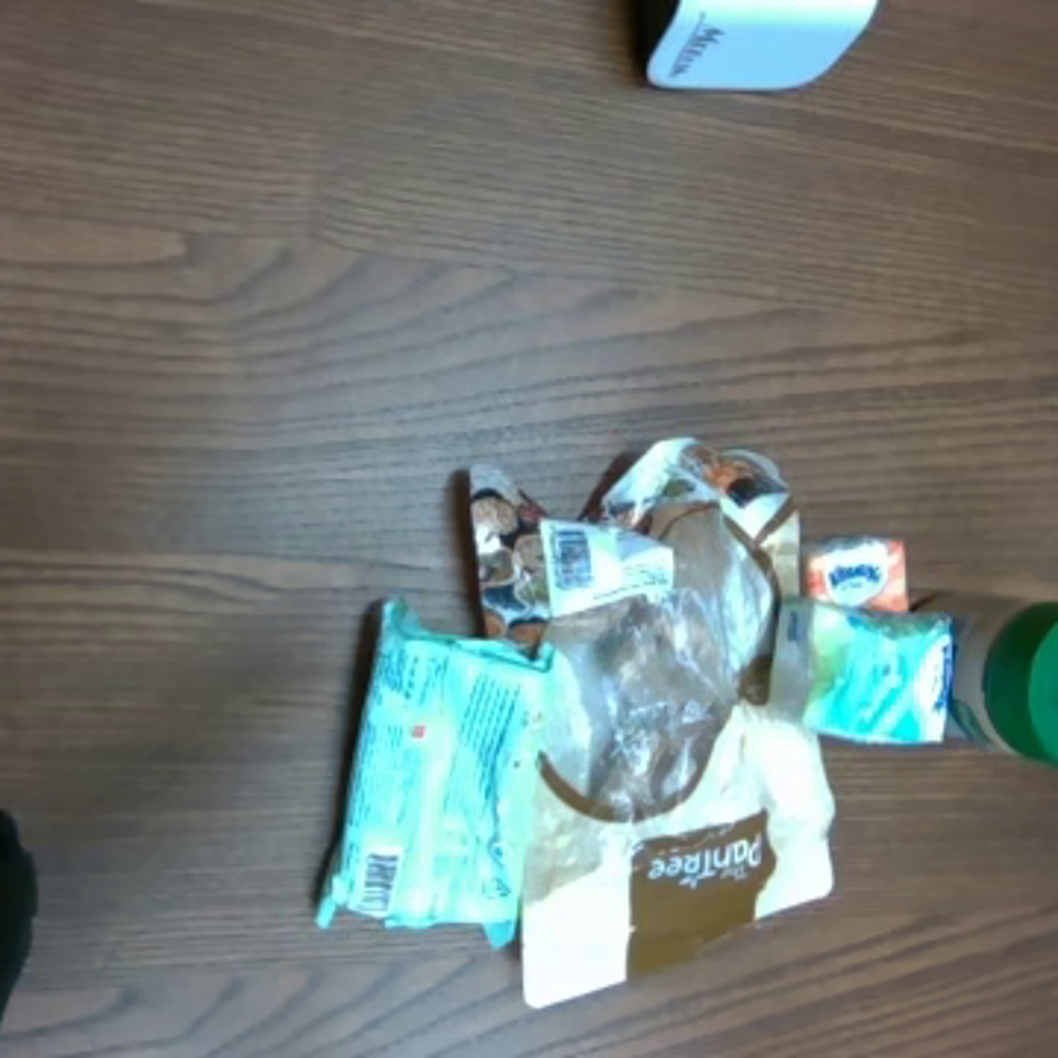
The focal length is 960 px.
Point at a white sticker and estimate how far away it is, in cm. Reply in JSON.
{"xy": [609, 562], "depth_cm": 36.4}
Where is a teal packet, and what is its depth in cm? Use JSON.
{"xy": [427, 868], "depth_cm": 36.3}
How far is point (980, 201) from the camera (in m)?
0.466
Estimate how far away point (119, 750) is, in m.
0.353
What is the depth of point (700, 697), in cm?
38.7
